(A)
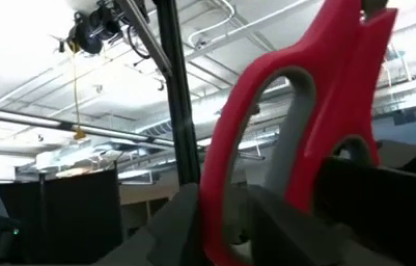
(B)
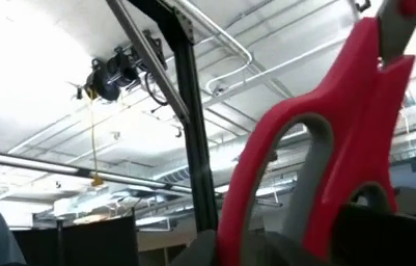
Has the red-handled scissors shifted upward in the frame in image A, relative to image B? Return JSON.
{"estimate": "yes"}
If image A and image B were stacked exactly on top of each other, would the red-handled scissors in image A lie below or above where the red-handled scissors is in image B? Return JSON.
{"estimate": "above"}
